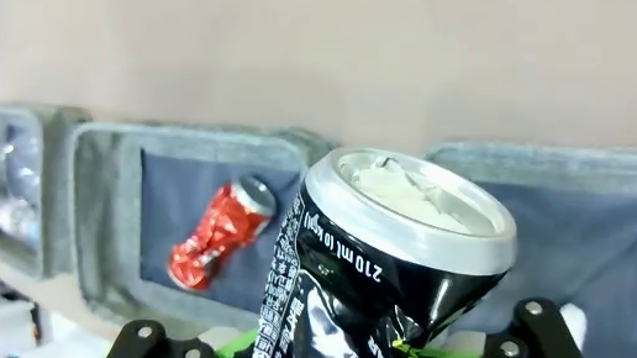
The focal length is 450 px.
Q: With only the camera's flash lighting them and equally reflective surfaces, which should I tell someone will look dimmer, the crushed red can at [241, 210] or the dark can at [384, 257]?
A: The crushed red can
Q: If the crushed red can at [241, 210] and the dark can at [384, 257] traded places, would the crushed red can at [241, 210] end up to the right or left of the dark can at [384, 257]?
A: Right
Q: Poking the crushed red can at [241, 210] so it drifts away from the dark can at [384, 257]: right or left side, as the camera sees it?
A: Right
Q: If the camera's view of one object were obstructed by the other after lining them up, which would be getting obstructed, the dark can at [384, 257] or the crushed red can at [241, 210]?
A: The crushed red can
